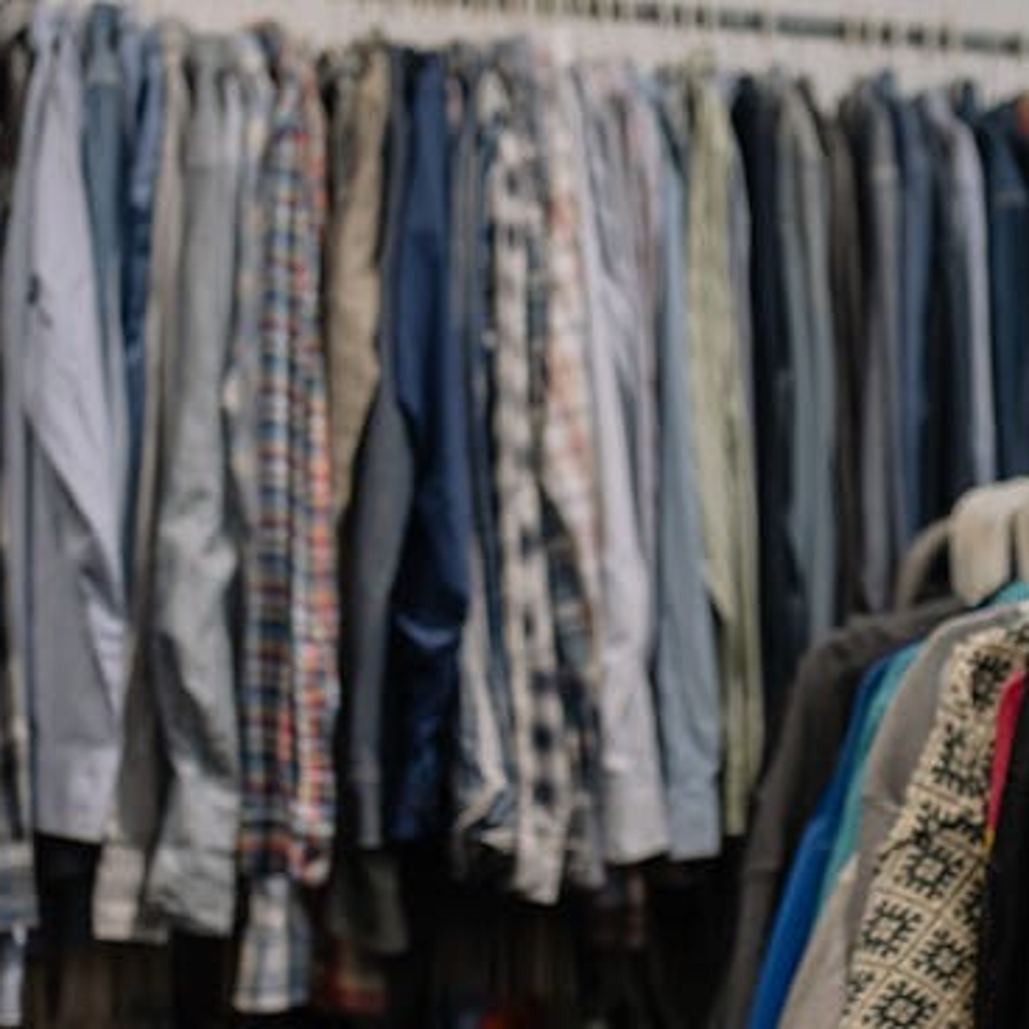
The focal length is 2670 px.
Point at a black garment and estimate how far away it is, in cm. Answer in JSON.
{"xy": [767, 873], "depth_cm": 221.7}
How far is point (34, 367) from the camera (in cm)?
218.9
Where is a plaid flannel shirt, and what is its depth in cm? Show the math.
Location: (286, 557)
Endpoints: (269, 1010), (294, 54)
Apparent size = sqrt((294 - 269)^2 + (1010 - 54)^2) = 956 px
Physical size: about 80.3 cm
Depth = focal length * physical size / apparent size = 2670 * 80.3 / 956 = 224.3 cm
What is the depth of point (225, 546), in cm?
223.4
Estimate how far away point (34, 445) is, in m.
2.19
